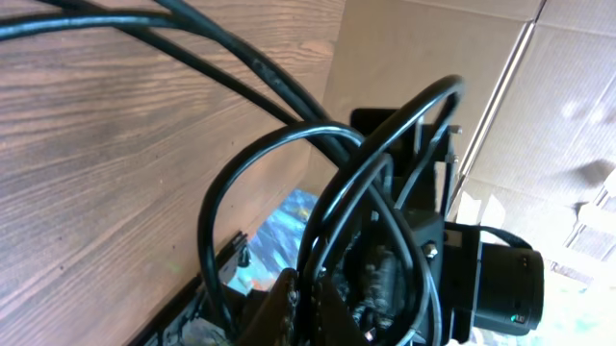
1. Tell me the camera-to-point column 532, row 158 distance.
31 inches
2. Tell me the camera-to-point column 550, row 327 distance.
38 inches
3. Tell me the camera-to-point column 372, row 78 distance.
33 inches
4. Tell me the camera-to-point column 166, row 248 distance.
16 inches
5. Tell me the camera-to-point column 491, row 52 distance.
28 inches
